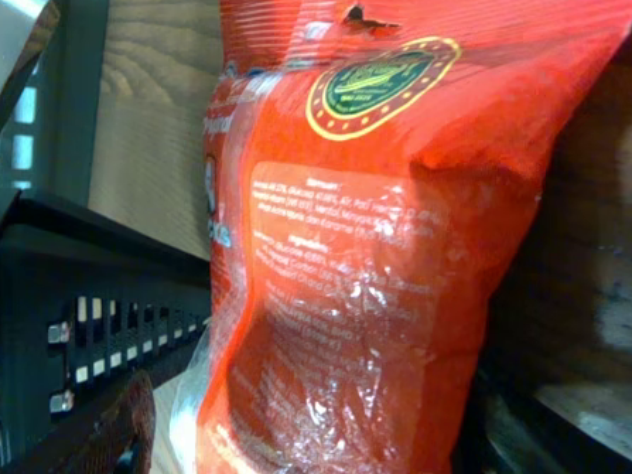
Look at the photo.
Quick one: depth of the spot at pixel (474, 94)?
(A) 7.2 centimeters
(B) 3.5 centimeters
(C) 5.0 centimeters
(A) 7.2 centimeters
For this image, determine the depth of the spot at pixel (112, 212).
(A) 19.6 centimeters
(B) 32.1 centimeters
(B) 32.1 centimeters
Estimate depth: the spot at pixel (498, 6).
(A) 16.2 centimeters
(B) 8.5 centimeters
(B) 8.5 centimeters
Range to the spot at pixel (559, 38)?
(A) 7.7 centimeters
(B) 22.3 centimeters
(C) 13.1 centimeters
(A) 7.7 centimeters
